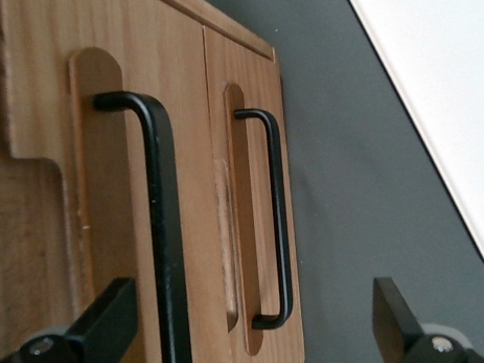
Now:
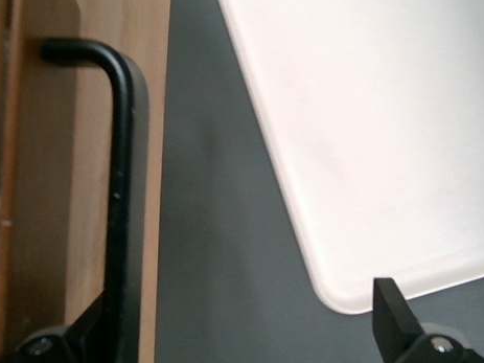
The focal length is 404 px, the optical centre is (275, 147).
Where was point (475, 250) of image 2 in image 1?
out of view
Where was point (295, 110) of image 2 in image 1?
[440, 90]
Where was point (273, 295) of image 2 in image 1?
[441, 275]
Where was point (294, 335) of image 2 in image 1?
[469, 313]
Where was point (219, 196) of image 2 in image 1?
[373, 184]
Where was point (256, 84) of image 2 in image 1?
[396, 71]
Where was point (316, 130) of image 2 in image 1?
[465, 107]
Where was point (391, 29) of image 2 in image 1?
out of view
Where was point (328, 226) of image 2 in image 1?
out of view
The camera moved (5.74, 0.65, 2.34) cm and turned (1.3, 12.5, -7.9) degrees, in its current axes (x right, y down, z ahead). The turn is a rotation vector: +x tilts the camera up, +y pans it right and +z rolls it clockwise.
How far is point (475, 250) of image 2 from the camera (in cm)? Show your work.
Match in image 1: out of view, so can't triangulate
Estimated depth ~ 36.7 cm
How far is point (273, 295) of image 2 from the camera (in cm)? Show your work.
Match in image 1: (441, 275)
Lens distortion: small
Without the rotation = (441, 275) rotated by (-1.3, -12.5, 7.9) degrees = (328, 292)
Shift in x = 328 - 273 = 55 px
Pixels from centre = 328 - 275 = 53 px
Depth = (focal length * move right - pixels from centre * move ahead) / shift = (404 * 5.74 - 53 * 2.34) / 55 = (2318.96 - 124.02) / 55 = 2194.94 / 55 = 39.9 cm
